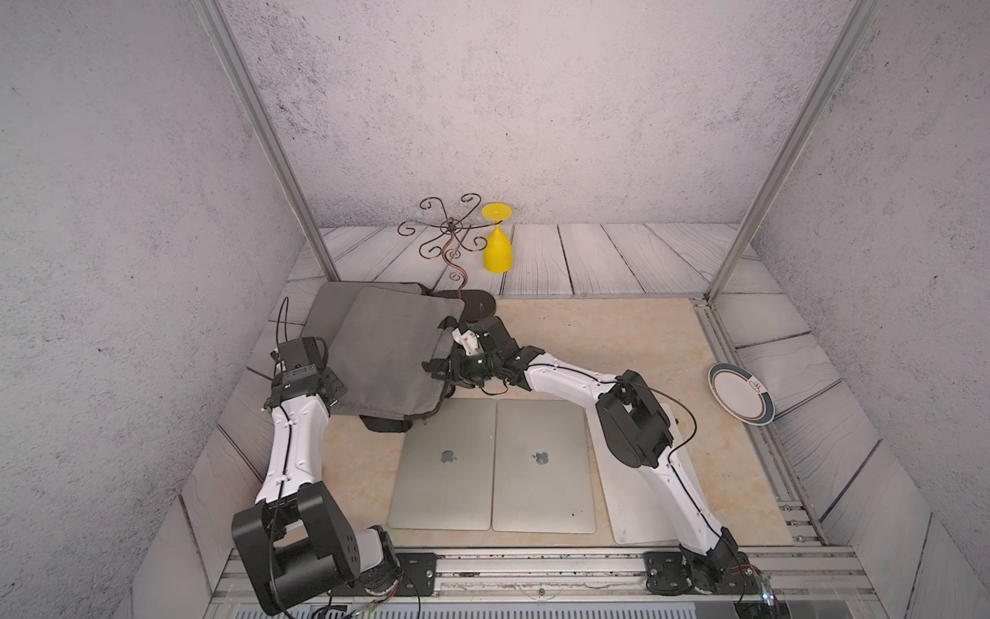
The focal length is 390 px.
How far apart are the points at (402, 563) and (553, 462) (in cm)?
36.5
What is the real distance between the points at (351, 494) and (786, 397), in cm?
104.1
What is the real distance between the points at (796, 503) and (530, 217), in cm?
91.8
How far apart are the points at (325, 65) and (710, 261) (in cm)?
111.1
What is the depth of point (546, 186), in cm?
100.2
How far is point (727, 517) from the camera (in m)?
0.818
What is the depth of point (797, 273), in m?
0.915
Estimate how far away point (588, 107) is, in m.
0.860
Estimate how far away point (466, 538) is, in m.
0.796
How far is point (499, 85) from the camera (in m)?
0.825
